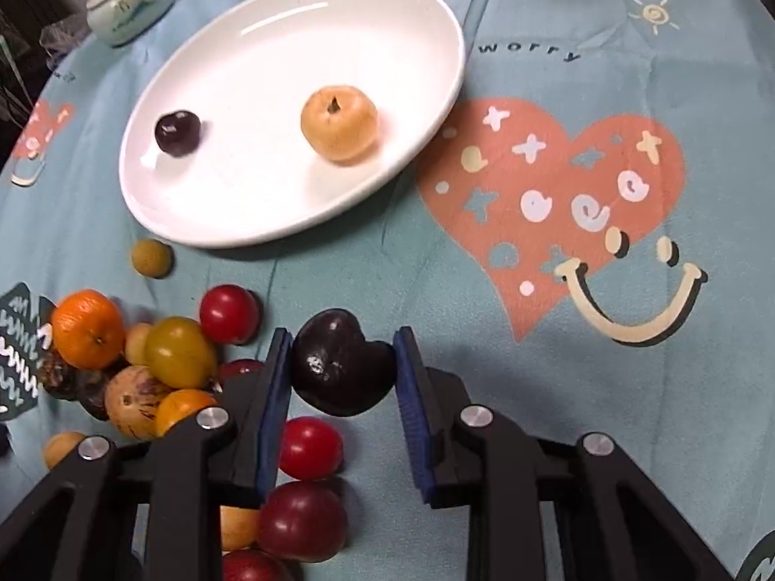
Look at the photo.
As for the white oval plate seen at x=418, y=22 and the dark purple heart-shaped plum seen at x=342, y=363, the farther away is the white oval plate.
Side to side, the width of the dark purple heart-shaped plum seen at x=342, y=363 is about 0.03 meters.
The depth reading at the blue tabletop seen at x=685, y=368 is 0.13 meters.
